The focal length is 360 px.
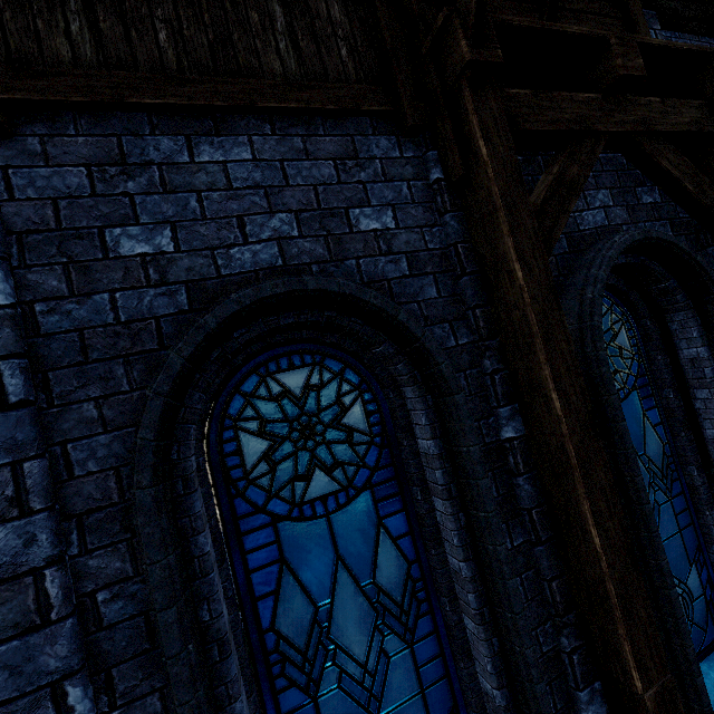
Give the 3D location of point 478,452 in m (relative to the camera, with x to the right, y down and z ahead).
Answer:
(0.73, 0.58, 2.15)

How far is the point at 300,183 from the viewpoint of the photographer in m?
2.34

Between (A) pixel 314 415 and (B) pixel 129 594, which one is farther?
(A) pixel 314 415

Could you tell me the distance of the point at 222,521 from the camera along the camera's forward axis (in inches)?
89.4

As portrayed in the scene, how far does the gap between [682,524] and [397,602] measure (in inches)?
123

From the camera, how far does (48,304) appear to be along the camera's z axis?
1.81m

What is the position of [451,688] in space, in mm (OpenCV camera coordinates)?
(682, 2400, 2582)

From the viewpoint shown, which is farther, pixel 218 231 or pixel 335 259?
pixel 335 259

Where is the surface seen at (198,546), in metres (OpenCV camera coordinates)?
(-0.81, 0.96, 1.81)

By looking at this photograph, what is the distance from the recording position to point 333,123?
249 centimetres

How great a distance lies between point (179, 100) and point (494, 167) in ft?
6.48

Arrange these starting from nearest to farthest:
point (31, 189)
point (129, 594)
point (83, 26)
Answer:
point (129, 594)
point (31, 189)
point (83, 26)

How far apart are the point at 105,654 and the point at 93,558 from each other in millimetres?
440

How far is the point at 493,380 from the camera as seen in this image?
99.5 inches

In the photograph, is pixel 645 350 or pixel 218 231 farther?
pixel 645 350

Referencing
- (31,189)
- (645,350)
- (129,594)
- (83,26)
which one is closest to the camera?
(129,594)

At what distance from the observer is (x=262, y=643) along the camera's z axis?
224cm

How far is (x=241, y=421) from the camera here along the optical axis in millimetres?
2391

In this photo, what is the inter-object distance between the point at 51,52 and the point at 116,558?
269 centimetres

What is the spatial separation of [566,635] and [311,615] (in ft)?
5.64

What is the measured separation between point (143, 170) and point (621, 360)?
4362 mm

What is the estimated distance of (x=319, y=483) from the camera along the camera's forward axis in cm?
249

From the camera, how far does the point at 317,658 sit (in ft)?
7.64
